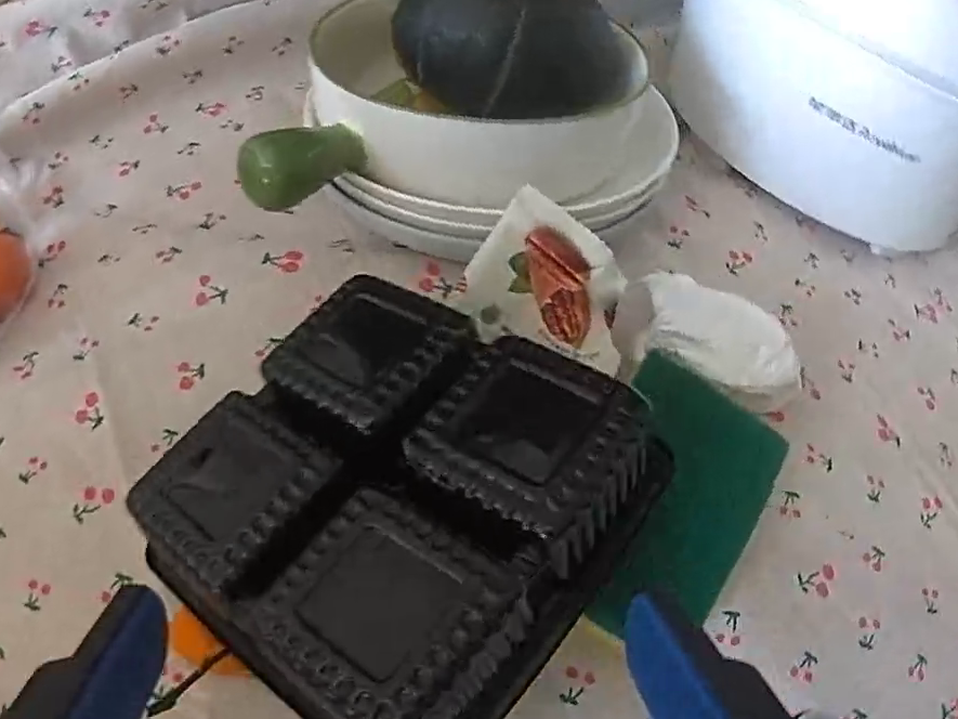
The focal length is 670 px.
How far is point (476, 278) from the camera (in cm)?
23.2
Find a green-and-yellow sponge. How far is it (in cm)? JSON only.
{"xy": [695, 484], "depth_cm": 19.0}
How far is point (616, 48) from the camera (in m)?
0.250
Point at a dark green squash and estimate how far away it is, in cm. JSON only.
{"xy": [504, 47], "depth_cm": 22.7}
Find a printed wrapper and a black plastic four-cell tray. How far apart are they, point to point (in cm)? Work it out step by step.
Printed wrapper: pixel (549, 270), depth ≈ 23.1 cm
Black plastic four-cell tray: pixel (403, 519), depth ≈ 14.7 cm
Difference in the image plane ≈ 9.3 cm
Depth difference = 23.1 - 14.7 = 8.4 cm
Distance = √(difference in the image plane² + depth difference²) = √(9.3² + 8.4²) = 12.5 cm
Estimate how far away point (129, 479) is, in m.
0.234
